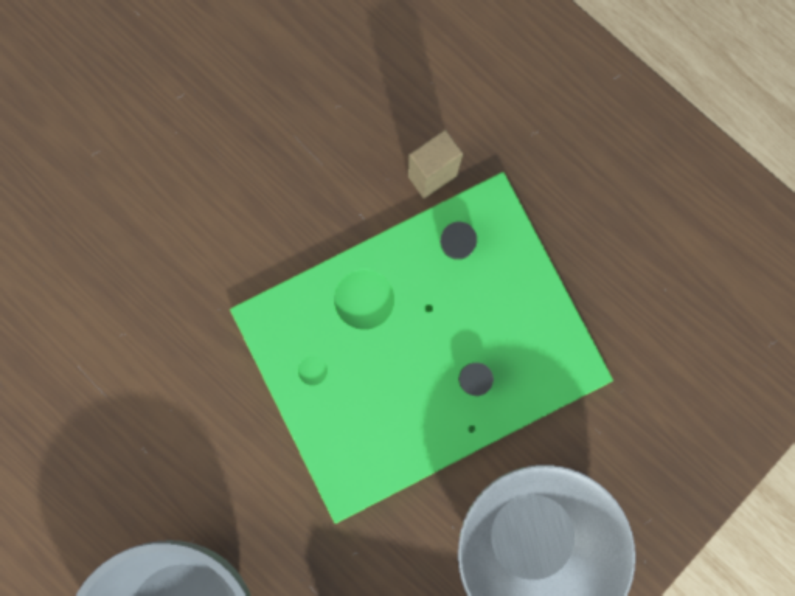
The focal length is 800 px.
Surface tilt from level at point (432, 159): 1 degree
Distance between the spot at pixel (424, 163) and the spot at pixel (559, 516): 244mm
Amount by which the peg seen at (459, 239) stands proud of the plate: 11mm
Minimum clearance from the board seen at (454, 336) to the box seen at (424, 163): 9mm
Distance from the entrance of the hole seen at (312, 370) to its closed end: 3mm
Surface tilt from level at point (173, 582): 0 degrees
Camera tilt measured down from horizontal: 85 degrees
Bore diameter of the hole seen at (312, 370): 20mm
